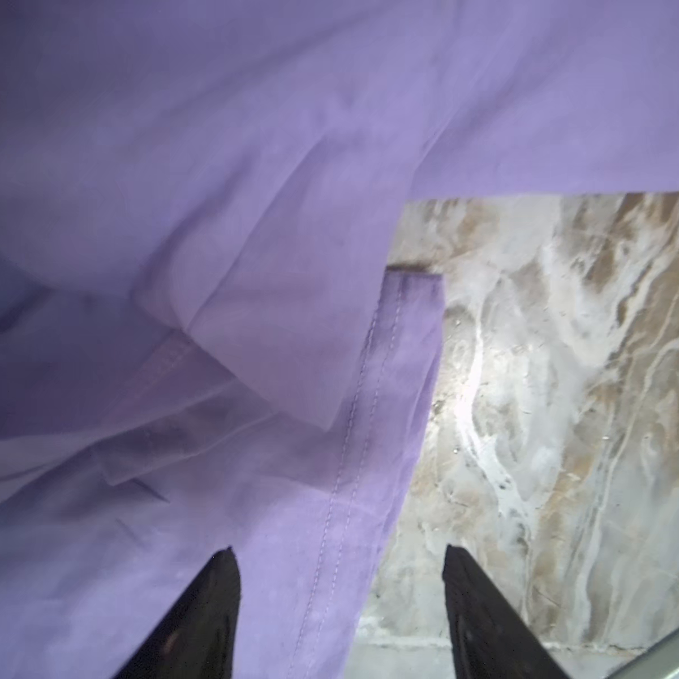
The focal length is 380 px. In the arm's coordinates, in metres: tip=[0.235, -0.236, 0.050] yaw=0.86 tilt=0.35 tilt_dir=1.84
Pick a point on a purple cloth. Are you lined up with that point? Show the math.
Purple cloth: at (145, 364)
Spot straight below the gripper: (316, 487)
Offset right in the image ~ -0.051 m
Offset up in the image ~ 0.045 m
Image right, in the arm's axes = (cos(yaw), sin(yaw)) = (cos(0.86), sin(0.86)) = (0.652, 0.758)
Image up, in the arm's axes = (-sin(yaw), cos(yaw)) = (-0.758, 0.652)
Move = offset right * image right + offset up * image up = -0.051 * (0.652, 0.758) + 0.045 * (-0.758, 0.652) = (-0.067, -0.009) m
Target = tip + move = (0.235, -0.236) + (-0.067, -0.009) = (0.168, -0.245) m
Length of the move = sqrt((-0.067)**2 + (-0.009)**2) = 0.068 m
Lined up (within 0.02 m)? 0.068 >= 0.02, so no
